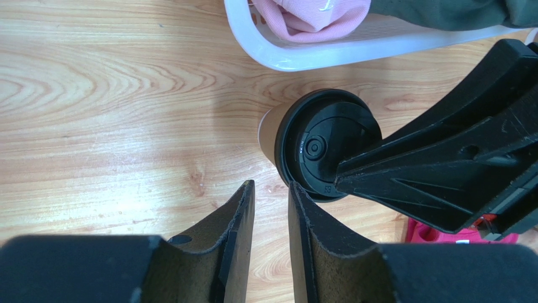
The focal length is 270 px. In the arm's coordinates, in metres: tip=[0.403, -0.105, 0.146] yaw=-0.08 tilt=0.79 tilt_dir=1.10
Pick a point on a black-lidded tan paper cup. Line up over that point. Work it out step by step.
Black-lidded tan paper cup: at (323, 144)
Spot straight below the gripper: (224, 152)
Gap right in the image ≈ 0.054 m
Gap up in the image ≈ 0.018 m
Image right, in the arm's axes = (cos(yaw), sin(yaw)) = (cos(-0.08), sin(-0.08)) = (0.997, -0.080)
Image up, in the arm's axes = (-sin(yaw), cos(yaw)) = (0.080, 0.997)
Move = gap right * image right + gap up * image up = 0.054 * (0.997, -0.080) + 0.018 * (0.080, 0.997) = (0.055, 0.014) m
New position = tip + move = (0.403, -0.105) + (0.055, 0.014) = (0.458, -0.091) m
Distance to move = sqrt(0.055^2 + 0.014^2) = 0.057 m
Lined up before moving (within 0.02 m)? 0.057 >= 0.02, so no
